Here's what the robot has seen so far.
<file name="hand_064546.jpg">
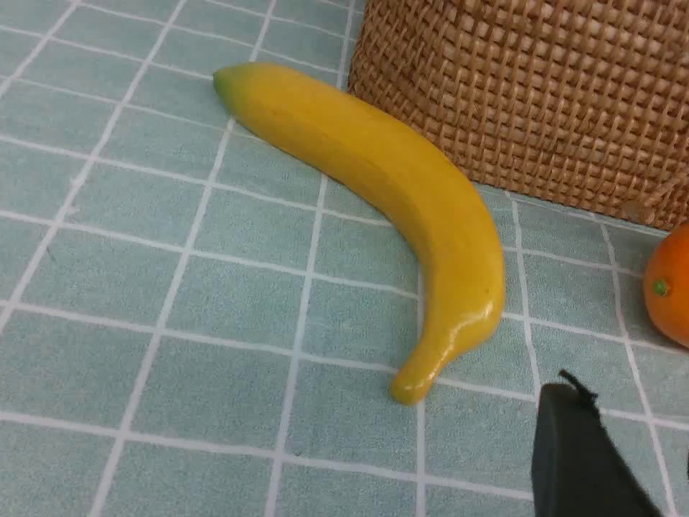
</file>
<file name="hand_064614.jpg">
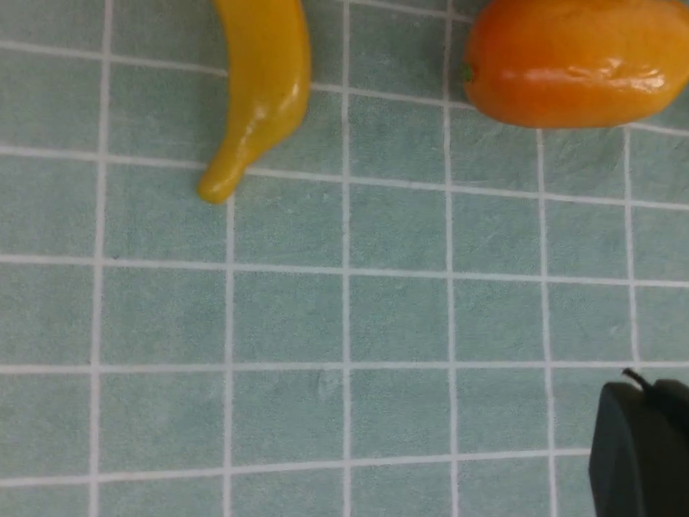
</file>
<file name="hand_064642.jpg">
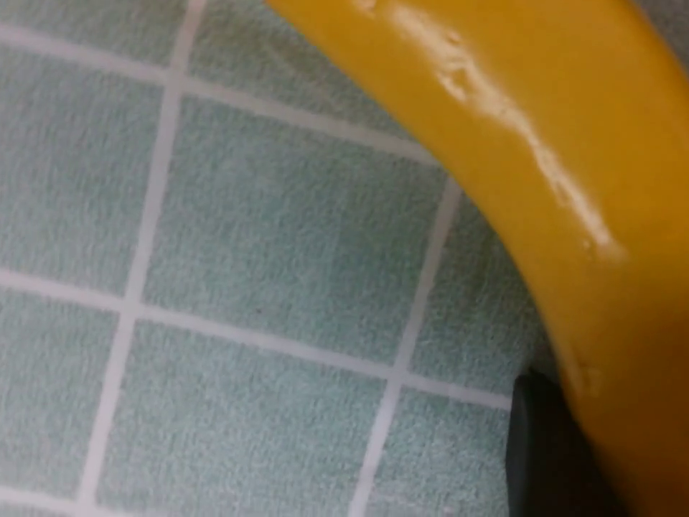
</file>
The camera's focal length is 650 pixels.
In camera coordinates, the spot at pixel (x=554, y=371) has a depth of 11.1 cm.
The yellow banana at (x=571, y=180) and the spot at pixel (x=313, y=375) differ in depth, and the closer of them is the yellow banana at (x=571, y=180).
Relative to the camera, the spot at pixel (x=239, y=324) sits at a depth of 11.1 cm.
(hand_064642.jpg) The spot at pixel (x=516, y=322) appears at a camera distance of 11.0 cm.
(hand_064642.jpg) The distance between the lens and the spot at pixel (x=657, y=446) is 7.9 cm.
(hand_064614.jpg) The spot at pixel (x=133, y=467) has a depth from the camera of 24.8 cm.
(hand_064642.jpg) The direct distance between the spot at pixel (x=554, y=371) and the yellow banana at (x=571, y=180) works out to 4.8 cm.
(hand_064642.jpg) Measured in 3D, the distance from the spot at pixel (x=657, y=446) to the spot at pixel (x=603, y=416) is 0.7 cm.
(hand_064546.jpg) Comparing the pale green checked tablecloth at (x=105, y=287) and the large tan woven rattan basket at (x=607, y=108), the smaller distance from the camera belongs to the pale green checked tablecloth.
